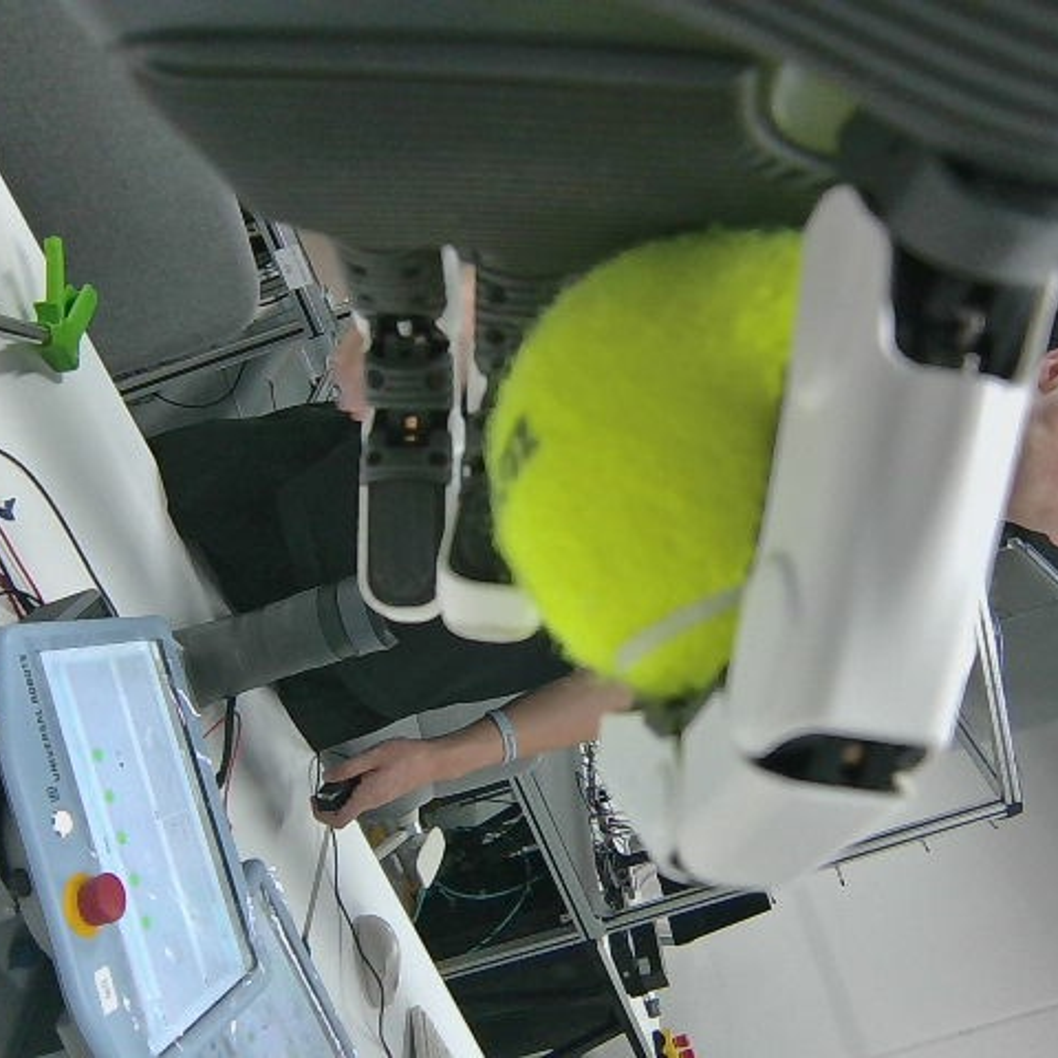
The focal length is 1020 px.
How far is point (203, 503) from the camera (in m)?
1.176
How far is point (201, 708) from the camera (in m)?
0.988
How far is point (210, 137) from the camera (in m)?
0.097
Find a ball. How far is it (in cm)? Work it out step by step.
Pixel: (631, 430)
Edges: (591, 668), (663, 242)
Apparent size = sqrt((663 - 591)^2 + (668 - 242)^2) = 432 px
Physical size: about 4.8 cm
Distance from the camera = focal length * physical size / apparent size = 1020 * 4.8 / 432 = 11.3 cm
